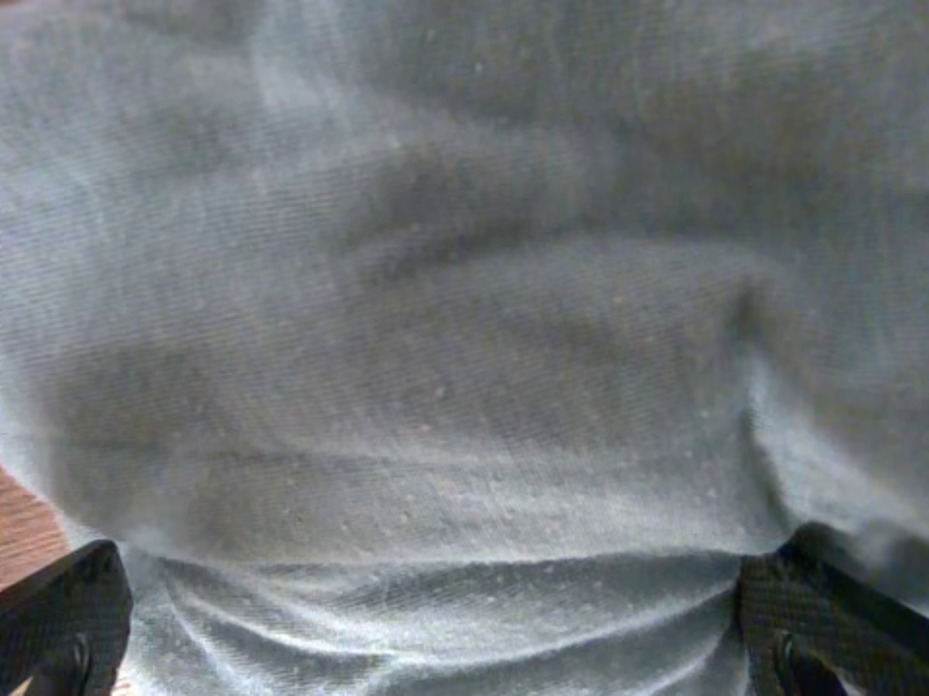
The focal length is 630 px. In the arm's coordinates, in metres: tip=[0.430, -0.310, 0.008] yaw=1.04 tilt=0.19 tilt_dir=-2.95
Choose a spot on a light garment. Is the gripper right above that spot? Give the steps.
Light garment: at (446, 306)
Where the gripper would land: (431, 571)
Gap right in the picture: about 0.002 m
Gap up in the picture: about 0.042 m
Picture right, in the arm's axes = (cos(yaw), sin(yaw)) = (cos(1.04), sin(1.04)) = (0.506, 0.862)
Picture up, in the arm's axes = (-sin(yaw), cos(yaw)) = (-0.862, 0.506)
Move = gap right * picture right + gap up * picture up = 0.002 * (0.506, 0.862) + 0.042 * (-0.862, 0.506) = (-0.035, 0.023) m
Target = tip + move = (0.430, -0.310) + (-0.035, 0.023) = (0.395, -0.287) m
Distance to move = sqrt((-0.035)^2 + 0.023^2) = 0.042 m
Lined up (within 0.02 m)? 0.042 >= 0.02, so no
